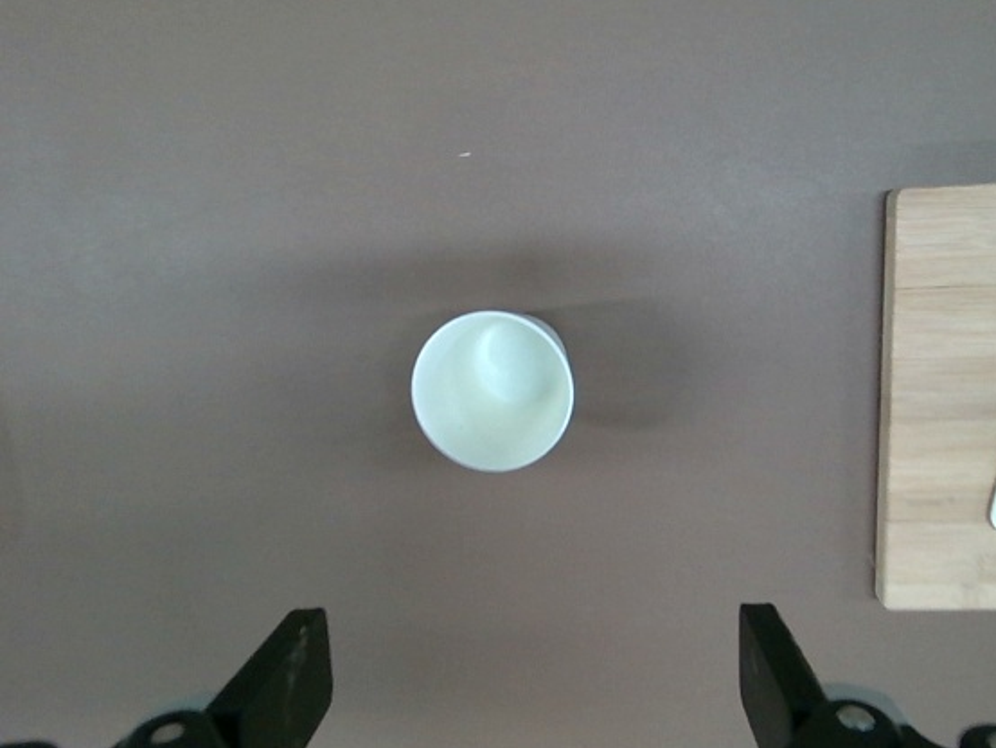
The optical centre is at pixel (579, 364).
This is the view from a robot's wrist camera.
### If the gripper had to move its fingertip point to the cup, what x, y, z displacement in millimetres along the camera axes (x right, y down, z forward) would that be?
(-39, -46, 239)

